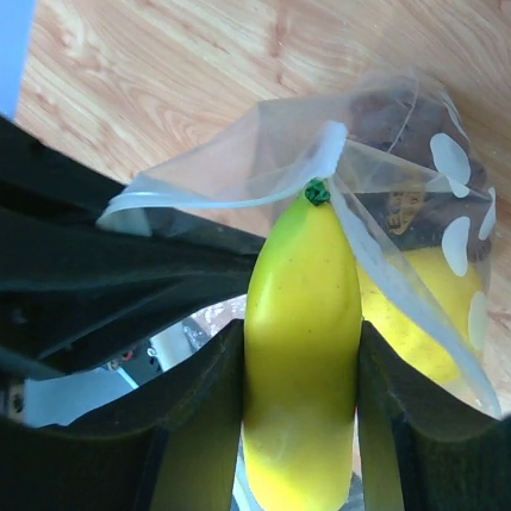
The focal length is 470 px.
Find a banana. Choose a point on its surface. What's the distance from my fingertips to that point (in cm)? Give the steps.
Where the fingertips would meet: at (301, 333), depth ≈ 14.9 cm
Banana: at (303, 328), depth ≈ 11.5 cm
Forward = object depth − fingertip depth = 11.5 − 14.9 = -3.4 cm
Right of the fingertips ≈ 0.2 cm
Down from the fingertips ≈ -0.6 cm
Straight-line distance = √(forward² + right² + down²) = √((-3.4)² + 0.2² + (-0.6)²) = 3.5 cm
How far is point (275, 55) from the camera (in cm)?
38.3
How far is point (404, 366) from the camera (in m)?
0.104
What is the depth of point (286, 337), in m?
0.115
